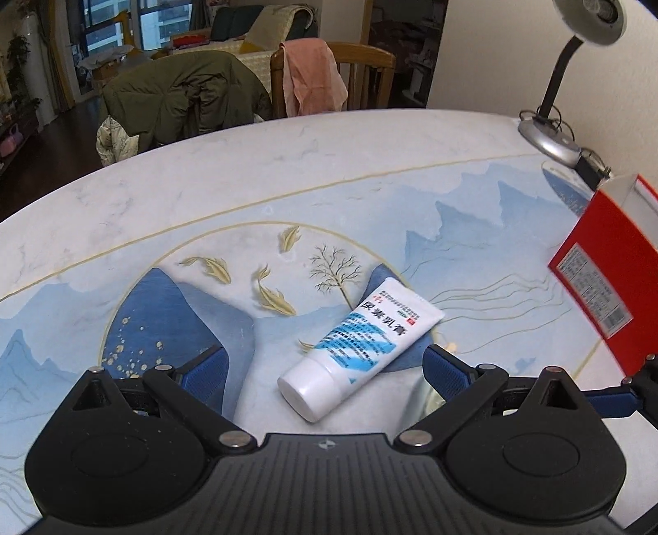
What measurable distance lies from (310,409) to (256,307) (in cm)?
9.4

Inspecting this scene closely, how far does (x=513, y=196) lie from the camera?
0.348 meters

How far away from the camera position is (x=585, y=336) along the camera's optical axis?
0.217 m

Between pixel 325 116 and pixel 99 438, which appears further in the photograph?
pixel 325 116

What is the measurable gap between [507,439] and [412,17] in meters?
4.530

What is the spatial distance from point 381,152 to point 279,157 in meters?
0.132

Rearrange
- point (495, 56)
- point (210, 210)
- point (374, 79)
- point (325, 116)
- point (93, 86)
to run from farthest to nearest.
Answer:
point (93, 86) > point (374, 79) > point (495, 56) > point (325, 116) > point (210, 210)

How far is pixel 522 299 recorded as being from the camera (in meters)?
0.241

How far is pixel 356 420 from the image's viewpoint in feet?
0.571

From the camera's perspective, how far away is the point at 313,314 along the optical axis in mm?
220

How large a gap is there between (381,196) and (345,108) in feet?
3.014

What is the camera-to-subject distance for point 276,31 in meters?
1.489

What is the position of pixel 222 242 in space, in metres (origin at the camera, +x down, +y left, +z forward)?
(-0.028, 0.090, 0.258)

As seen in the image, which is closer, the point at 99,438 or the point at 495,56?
the point at 99,438

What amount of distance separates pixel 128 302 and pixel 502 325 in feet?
1.002

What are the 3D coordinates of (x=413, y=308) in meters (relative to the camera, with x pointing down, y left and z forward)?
(0.024, -0.062, 0.212)

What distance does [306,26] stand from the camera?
4.702 ft

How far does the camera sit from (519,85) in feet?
2.218

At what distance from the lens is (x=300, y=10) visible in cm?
133.0

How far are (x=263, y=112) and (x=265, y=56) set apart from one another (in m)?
0.741

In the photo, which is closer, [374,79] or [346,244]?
[346,244]

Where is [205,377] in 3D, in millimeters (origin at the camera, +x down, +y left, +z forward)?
(42, 49, 114)

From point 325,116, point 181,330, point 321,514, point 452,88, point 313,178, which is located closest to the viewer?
point 321,514
